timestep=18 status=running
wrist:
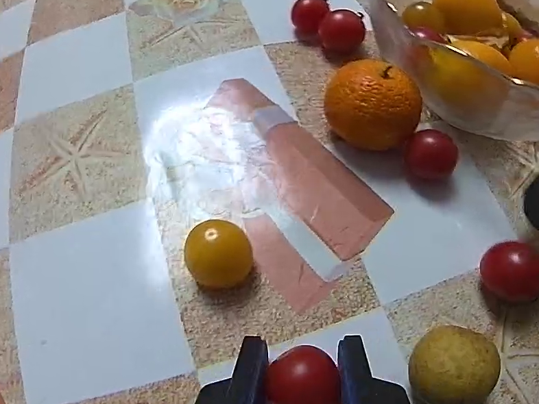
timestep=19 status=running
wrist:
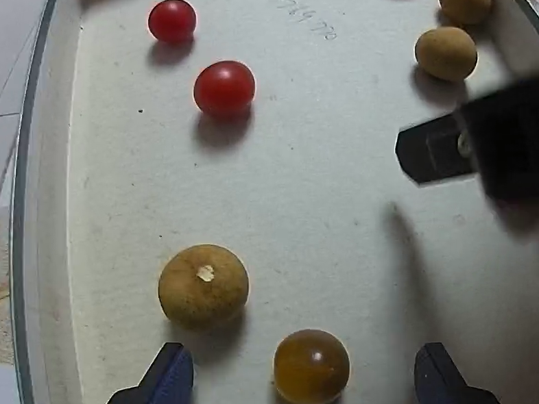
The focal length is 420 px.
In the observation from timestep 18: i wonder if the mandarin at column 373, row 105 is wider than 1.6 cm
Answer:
Yes
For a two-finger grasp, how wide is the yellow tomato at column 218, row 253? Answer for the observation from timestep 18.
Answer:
Looks like 2.2 cm.
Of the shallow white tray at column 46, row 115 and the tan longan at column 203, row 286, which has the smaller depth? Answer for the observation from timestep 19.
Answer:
The nearer one is the tan longan.
